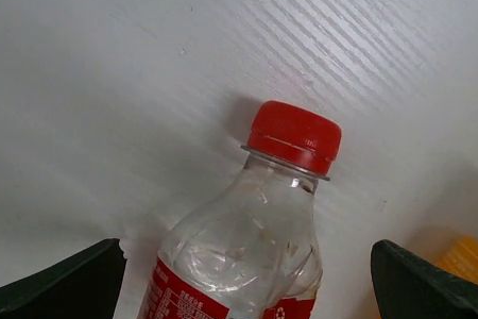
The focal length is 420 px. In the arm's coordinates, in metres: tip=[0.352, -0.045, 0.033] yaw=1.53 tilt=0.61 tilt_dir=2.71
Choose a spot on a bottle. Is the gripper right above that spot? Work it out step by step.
Bottle: at (227, 305)
Where the gripper would land: (245, 248)
Error right in the image ≈ -0.013 m
Error up in the image ≈ -0.004 m
Image right, in the arm's axes = (cos(yaw), sin(yaw)) = (cos(1.53), sin(1.53)) = (0.041, 0.999)
Image up, in the arm's axes = (-sin(yaw), cos(yaw)) = (-0.999, 0.041)
Move = error right * image right + error up * image up = -0.013 * (0.041, 0.999) + (-0.004) * (-0.999, 0.041) = (0.003, -0.013) m
Goal = tip + move = (0.352, -0.045) + (0.003, -0.013) = (0.355, -0.058) m
Length of the move = sqrt(0.003^2 + (-0.013)^2) = 0.013 m
Lined up (within 0.02 m)? 0.013 < 0.02, so yes
